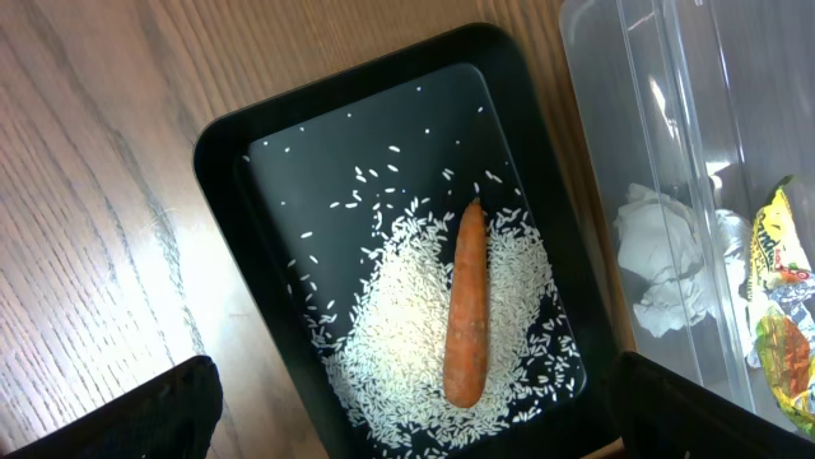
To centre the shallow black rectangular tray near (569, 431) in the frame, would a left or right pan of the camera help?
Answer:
right
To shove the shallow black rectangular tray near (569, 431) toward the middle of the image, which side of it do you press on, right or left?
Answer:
right
